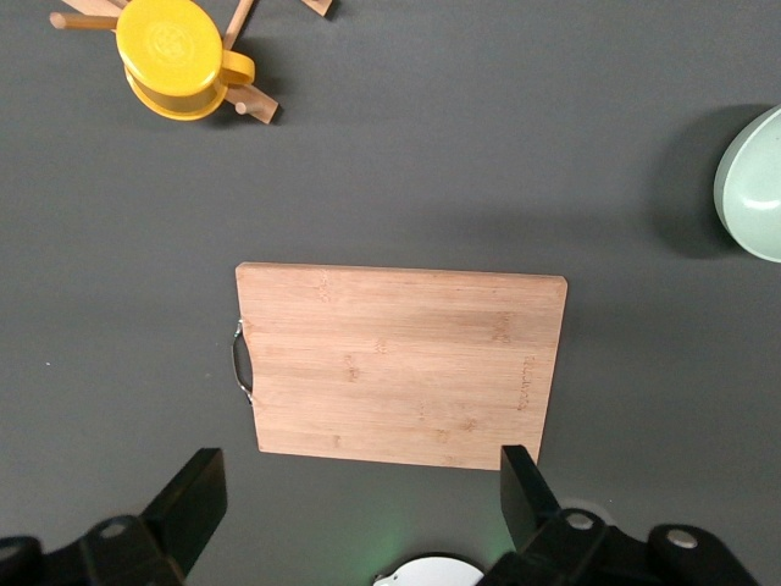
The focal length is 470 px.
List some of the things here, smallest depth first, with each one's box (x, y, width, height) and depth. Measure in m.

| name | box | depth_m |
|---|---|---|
| yellow mug | [116, 0, 139, 121] | 0.322 |
| wooden mug rack | [50, 0, 282, 125] | 0.398 |
| light green bowl | [714, 106, 67, 156] | 0.399 |
| wooden cutting board | [237, 264, 329, 206] | 0.505 |

